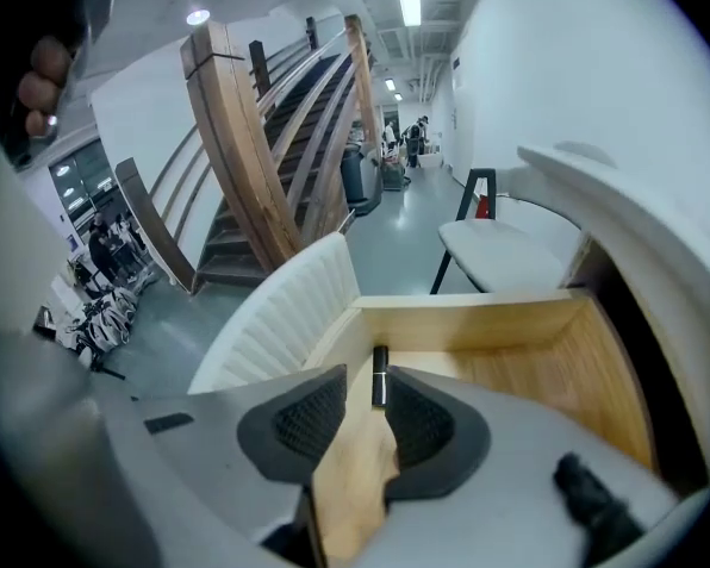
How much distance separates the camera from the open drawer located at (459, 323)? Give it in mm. 171 mm
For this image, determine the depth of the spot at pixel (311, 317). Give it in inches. 5.8 in
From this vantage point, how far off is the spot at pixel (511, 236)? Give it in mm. 503 mm
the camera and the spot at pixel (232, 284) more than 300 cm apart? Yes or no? no
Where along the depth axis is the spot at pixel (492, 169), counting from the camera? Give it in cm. 49.6 cm
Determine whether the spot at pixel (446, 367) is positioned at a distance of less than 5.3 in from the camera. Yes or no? no
